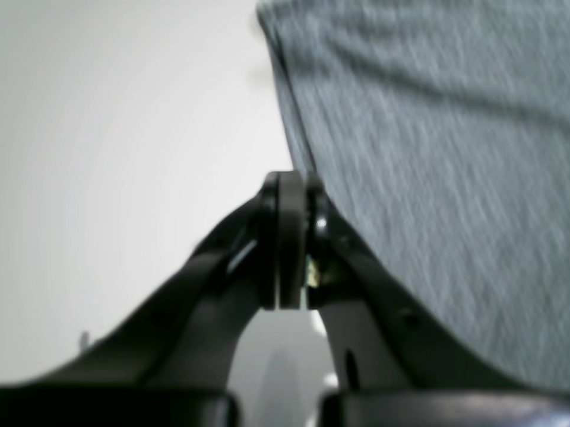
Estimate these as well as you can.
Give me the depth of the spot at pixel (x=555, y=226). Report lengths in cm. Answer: 18.2
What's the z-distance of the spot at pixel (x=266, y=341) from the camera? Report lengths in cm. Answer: 17.3
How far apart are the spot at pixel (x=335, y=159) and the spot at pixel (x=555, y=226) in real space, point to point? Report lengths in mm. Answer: 133
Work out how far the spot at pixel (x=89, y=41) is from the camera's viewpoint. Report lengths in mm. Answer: 267
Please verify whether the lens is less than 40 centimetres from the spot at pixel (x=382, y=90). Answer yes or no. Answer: yes
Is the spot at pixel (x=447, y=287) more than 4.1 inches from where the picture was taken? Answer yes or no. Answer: yes
